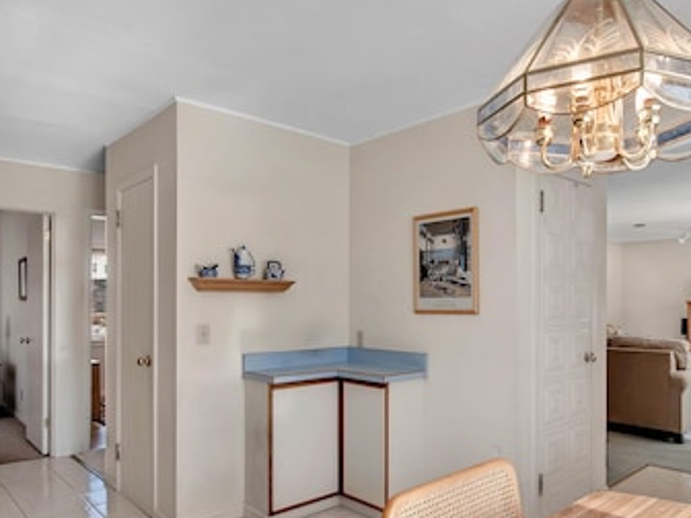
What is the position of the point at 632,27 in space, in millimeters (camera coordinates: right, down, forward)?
(497, -396, 913)

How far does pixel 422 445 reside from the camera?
3.25 meters

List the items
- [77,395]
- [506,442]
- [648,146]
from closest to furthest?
[648,146] < [506,442] < [77,395]

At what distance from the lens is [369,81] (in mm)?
2899

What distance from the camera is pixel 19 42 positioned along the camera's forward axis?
269 cm

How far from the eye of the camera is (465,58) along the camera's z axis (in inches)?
102

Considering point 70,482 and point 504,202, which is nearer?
point 504,202

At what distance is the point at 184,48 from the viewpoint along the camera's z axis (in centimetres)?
265

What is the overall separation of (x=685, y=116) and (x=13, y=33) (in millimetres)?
2620

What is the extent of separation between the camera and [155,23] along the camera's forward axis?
2.45 metres

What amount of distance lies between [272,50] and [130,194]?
5.41 feet

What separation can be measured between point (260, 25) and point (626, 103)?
1.62m

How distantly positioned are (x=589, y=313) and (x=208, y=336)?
2.30 meters

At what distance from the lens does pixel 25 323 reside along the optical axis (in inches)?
226

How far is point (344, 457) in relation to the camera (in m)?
3.36

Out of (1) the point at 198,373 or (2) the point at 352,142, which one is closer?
(1) the point at 198,373

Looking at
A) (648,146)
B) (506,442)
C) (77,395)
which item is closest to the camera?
(648,146)

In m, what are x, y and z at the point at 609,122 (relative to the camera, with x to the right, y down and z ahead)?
(0.58, -0.30, 1.14)

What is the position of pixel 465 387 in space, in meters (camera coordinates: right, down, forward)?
(0.71, 0.76, 3.06)

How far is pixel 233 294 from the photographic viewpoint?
133 inches

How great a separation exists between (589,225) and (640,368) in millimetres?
2222

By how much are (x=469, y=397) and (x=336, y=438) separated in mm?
906

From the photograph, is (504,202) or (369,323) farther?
(369,323)
